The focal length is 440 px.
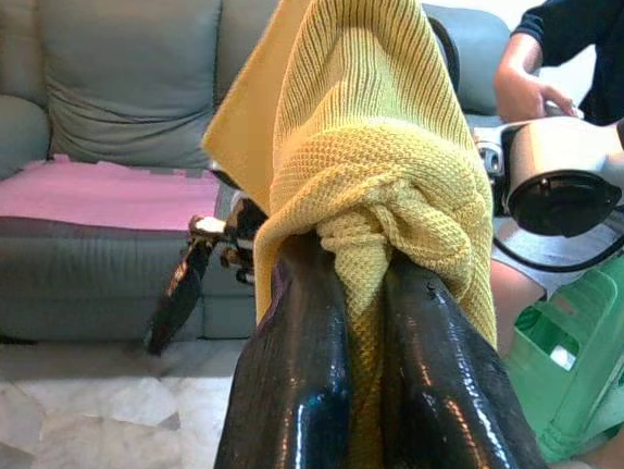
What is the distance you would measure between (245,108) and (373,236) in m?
0.10

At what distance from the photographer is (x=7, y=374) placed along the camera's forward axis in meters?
1.09

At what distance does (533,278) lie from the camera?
0.76 metres

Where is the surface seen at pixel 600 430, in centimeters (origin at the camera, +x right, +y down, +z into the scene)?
(69.2, 47.0, 102.6)

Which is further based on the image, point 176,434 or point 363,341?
point 176,434

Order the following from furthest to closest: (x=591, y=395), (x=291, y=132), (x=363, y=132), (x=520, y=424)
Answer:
(x=591, y=395) > (x=291, y=132) > (x=363, y=132) > (x=520, y=424)

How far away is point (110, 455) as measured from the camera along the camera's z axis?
37.91 inches

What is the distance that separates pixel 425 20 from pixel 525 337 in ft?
3.52

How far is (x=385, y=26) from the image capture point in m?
0.10

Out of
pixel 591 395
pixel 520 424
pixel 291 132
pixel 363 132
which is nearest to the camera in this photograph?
pixel 520 424

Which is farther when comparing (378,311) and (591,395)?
(591,395)

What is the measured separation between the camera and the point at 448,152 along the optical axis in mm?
83

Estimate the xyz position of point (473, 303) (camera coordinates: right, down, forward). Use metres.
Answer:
(0.034, 0.014, 0.091)

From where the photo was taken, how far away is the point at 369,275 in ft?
0.25

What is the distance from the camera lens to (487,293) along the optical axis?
3.71 inches

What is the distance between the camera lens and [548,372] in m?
0.99

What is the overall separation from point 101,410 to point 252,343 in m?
1.17

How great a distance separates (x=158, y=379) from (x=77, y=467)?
0.866ft

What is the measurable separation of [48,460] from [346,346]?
3.738 ft

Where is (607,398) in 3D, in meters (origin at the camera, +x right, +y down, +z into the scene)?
(0.658, 0.366, 0.954)

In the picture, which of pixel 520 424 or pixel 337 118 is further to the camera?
pixel 337 118

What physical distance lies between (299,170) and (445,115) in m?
0.04

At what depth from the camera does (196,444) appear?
39.94 inches
